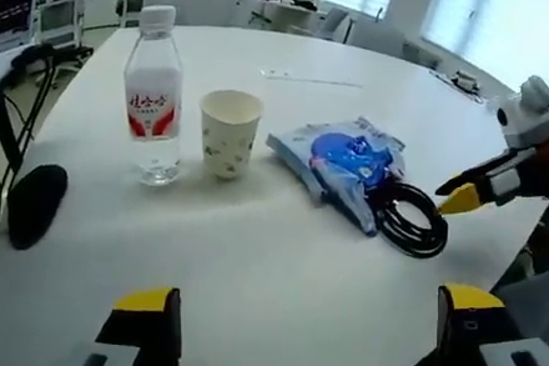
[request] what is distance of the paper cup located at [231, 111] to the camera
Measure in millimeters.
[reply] around 241 millimeters
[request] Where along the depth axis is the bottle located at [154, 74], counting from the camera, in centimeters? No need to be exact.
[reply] around 17 centimeters
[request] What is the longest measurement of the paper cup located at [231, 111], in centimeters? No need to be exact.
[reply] around 9 centimeters
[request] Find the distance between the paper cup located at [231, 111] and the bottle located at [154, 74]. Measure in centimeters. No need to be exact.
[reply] around 9 centimeters
